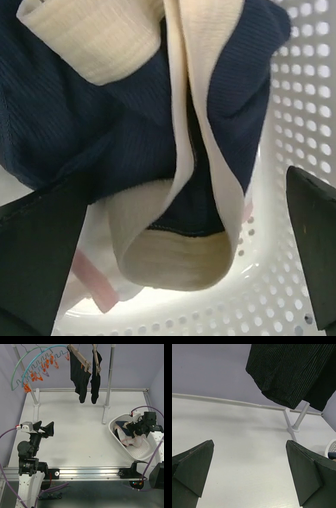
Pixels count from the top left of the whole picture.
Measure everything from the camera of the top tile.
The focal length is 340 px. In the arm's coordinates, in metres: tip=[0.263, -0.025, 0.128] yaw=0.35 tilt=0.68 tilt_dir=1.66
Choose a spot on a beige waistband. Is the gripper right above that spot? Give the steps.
Beige waistband: pixel (109, 46)
Going straight down, the gripper lands at: (186, 176)
Gap right in the picture ~ -0.029 m
Gap up in the picture ~ 0.055 m
Picture right, in the arm's axes = (cos(yaw), sin(yaw)) = (cos(0.35), sin(0.35)) = (0.939, 0.343)
Picture up, in the arm's axes = (-sin(yaw), cos(yaw)) = (-0.343, 0.939)
Move = gap right * picture right + gap up * picture up = -0.029 * (0.939, 0.343) + 0.055 * (-0.343, 0.939) = (-0.046, 0.042) m
New position = tip + move = (0.263, -0.025) + (-0.046, 0.042) = (0.217, 0.017) m
Length of the move = sqrt((-0.046)**2 + 0.042**2) = 0.062 m
Lined up (within 0.02 m)? 0.062 >= 0.02, so no
